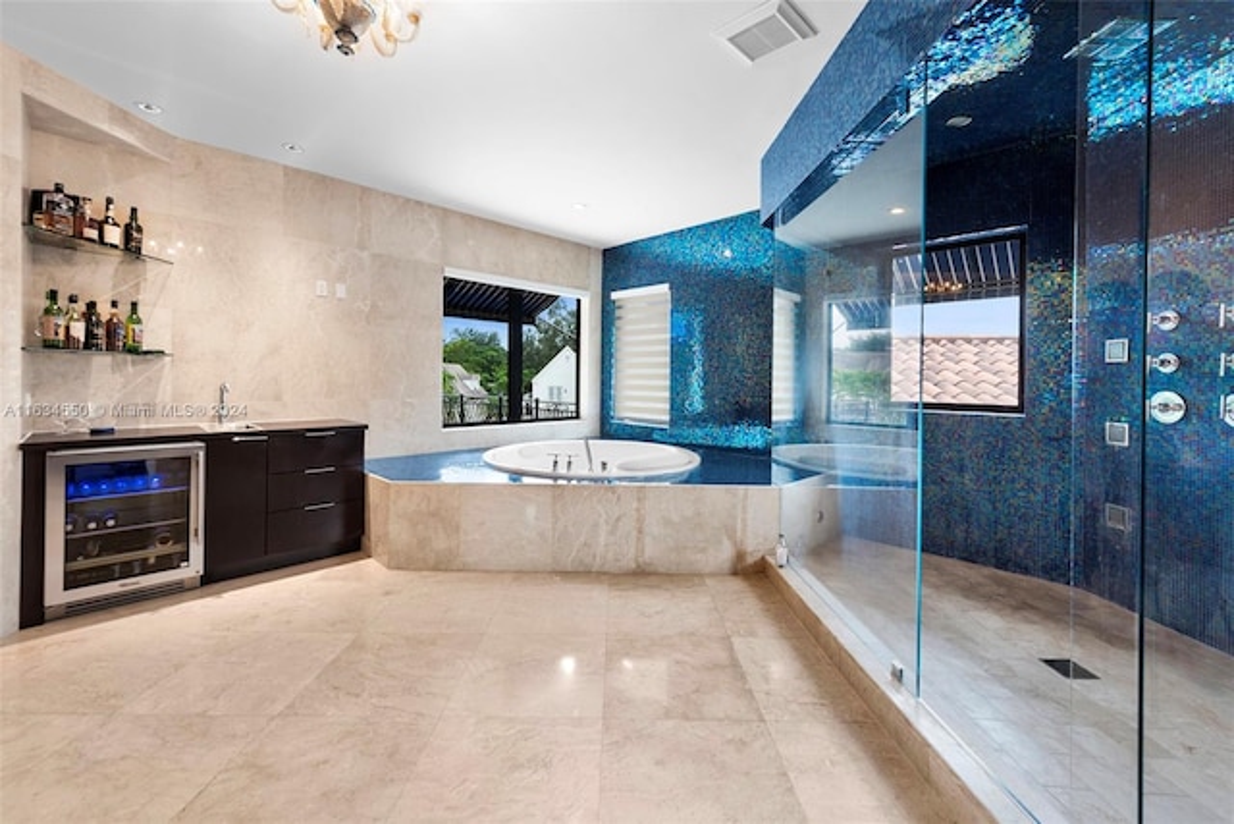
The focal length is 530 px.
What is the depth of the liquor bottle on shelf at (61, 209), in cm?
271.5
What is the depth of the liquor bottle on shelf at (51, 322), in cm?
278.5
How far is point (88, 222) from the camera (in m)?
2.82
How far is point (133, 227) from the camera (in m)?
3.06
